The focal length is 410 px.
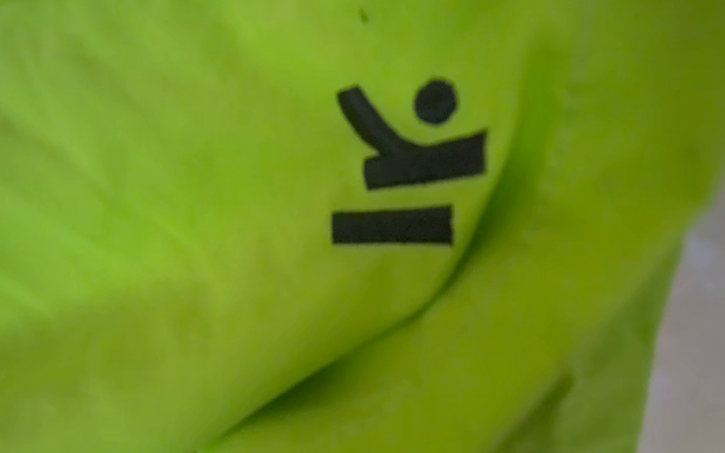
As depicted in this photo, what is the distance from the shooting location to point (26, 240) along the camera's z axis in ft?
0.33

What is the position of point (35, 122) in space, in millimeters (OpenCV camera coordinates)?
(-75, -21, 97)

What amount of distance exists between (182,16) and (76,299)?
6.7 cm

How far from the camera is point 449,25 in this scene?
90mm

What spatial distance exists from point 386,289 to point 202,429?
0.186 feet

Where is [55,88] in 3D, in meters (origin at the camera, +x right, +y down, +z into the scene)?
(-0.069, -0.028, 0.096)

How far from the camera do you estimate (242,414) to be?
97 millimetres

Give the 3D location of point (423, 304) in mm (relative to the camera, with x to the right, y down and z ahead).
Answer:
(15, 18, 96)

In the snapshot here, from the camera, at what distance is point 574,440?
9.3 centimetres

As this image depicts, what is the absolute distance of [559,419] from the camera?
0.302ft

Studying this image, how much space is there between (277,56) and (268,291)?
4.9cm

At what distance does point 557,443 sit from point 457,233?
5.4cm

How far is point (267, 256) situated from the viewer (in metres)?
0.10

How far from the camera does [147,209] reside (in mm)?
97

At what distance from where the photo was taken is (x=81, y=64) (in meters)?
0.10

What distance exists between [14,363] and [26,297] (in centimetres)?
1.6

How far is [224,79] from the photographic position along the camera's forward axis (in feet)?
0.31

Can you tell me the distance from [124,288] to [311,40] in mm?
69
